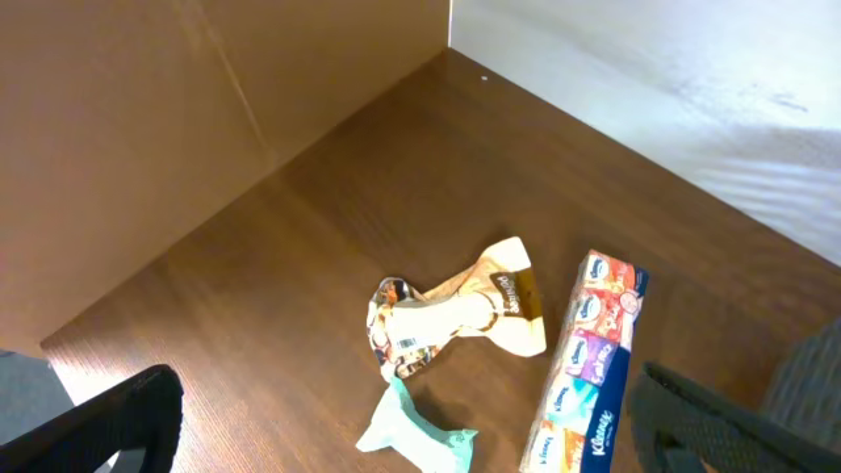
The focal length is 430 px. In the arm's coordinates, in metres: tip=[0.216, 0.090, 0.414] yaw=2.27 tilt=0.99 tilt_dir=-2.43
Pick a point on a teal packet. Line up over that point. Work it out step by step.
Teal packet: pixel (436, 448)
Going straight down, the gripper lands at: (427, 469)
Offset right in the image ~ 0.011 m
Offset up in the image ~ 0.017 m
Image right, in the arm's axes = (cos(yaw), sin(yaw)) = (cos(2.27), sin(2.27)) = (-0.644, 0.765)
Image up, in the arm's axes = (-sin(yaw), cos(yaw)) = (-0.765, -0.644)
Move = offset right * image right + offset up * image up = 0.011 * (-0.644, 0.765) + 0.017 * (-0.765, -0.644) = (-0.020, -0.003) m
New position = tip + move = (0.216, 0.090) + (-0.020, -0.003) = (0.196, 0.087) m
Length of the move = sqrt((-0.020)**2 + (-0.003)**2) = 0.02022 m
Lined up already (within 0.02 m)? 0.02022 >= 0.02, so no
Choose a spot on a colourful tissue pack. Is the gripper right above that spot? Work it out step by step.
Colourful tissue pack: pixel (576, 422)
Going straight down, the gripper lands at: (427, 469)
Offset right in the image ~ 0.153 m
Offset up in the image ~ 0.040 m
Image right, in the arm's axes = (cos(yaw), sin(yaw)) = (cos(2.27), sin(2.27)) = (-0.644, 0.765)
Image up, in the arm's axes = (-sin(yaw), cos(yaw)) = (-0.765, -0.644)
Move = offset right * image right + offset up * image up = 0.153 * (-0.644, 0.765) + 0.040 * (-0.765, -0.644) = (-0.129, 0.091) m
New position = tip + move = (0.216, 0.090) + (-0.129, 0.091) = (0.087, 0.181) m
Length of the move = sqrt((-0.129)**2 + 0.091**2) = 0.158 m
Lined up (within 0.02 m)? 0.158 >= 0.02, so no
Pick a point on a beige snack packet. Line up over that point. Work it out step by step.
Beige snack packet: pixel (482, 304)
Going straight down, the gripper lands at: (427, 469)
Offset right in the image ~ 0.069 m
Offset up in the image ~ 0.176 m
Image right, in the arm's axes = (cos(yaw), sin(yaw)) = (cos(2.27), sin(2.27)) = (-0.644, 0.765)
Image up, in the arm's axes = (-sin(yaw), cos(yaw)) = (-0.765, -0.644)
Move = offset right * image right + offset up * image up = 0.069 * (-0.644, 0.765) + 0.176 * (-0.765, -0.644) = (-0.179, -0.061) m
New position = tip + move = (0.216, 0.090) + (-0.179, -0.061) = (0.037, 0.029) m
Length of the move = sqrt((-0.179)**2 + (-0.061)**2) = 0.189 m
Lined up already (within 0.02 m)? 0.189 >= 0.02, so no
